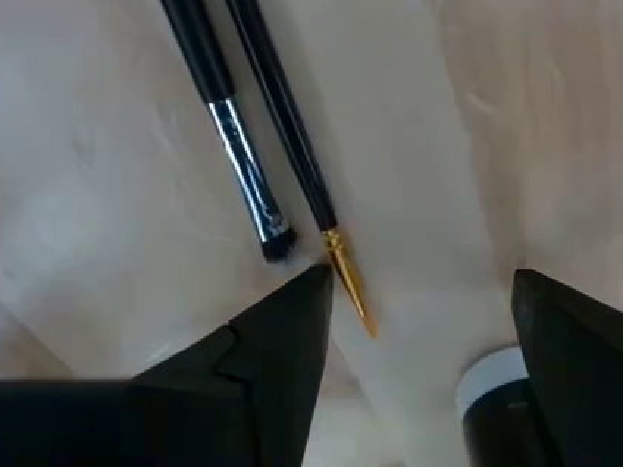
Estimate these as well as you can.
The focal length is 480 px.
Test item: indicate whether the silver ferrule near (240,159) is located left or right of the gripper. Left
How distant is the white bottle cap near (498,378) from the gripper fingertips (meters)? Around 0.034 meters
